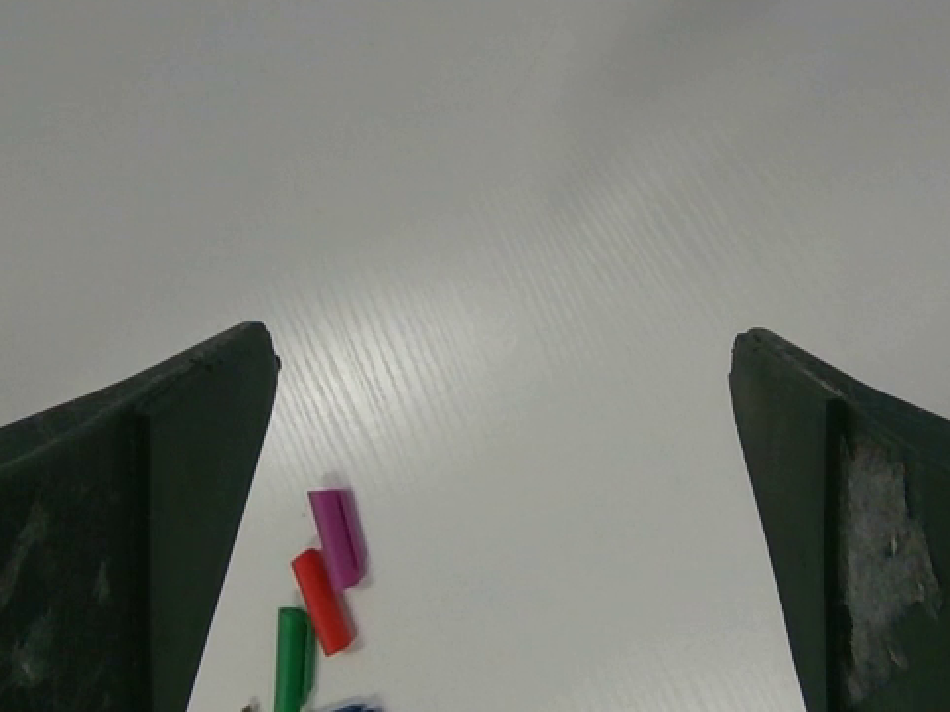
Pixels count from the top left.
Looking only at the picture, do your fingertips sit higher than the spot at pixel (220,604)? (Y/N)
Y
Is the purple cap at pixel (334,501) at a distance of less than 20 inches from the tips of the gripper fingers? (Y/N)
Y
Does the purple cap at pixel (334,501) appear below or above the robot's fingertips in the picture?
below
